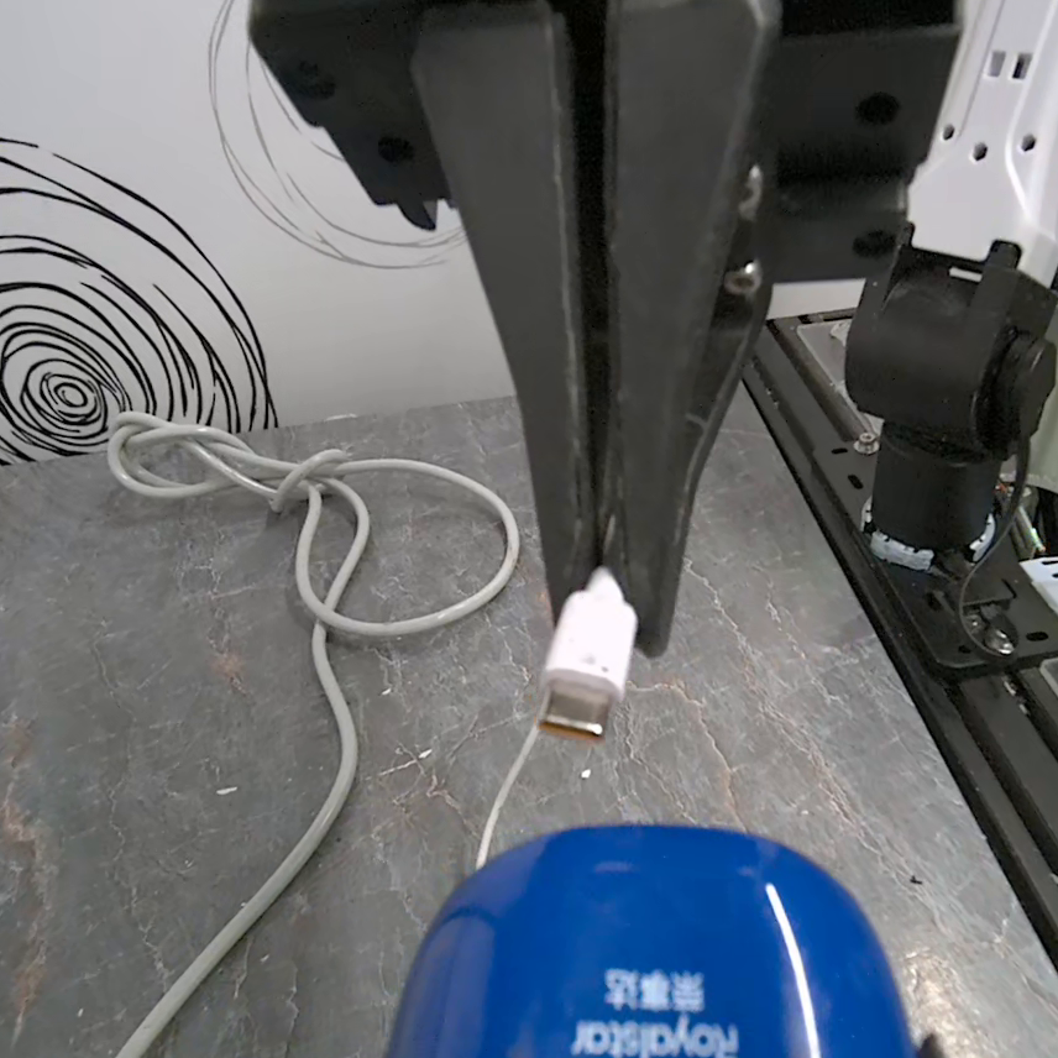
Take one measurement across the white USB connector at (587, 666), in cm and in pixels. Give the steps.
Actual size ≈ 2.1 cm
Edge pixels: (571, 728), (611, 575)
Size in the image = sqrt((611 - 571)^2 + (728 - 575)^2) = 158 px
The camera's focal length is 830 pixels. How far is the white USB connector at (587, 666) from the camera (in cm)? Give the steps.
Distance = focal length * actual size / size in the image = 830 * 2.1 / 158 = 11.0 cm
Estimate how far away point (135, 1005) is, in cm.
30.8
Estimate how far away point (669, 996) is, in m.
0.08
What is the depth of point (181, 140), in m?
0.56
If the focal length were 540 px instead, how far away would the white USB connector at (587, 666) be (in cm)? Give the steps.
Distance = focal length * actual size / size in the image = 540 * 2.1 / 158 = 7.2 cm
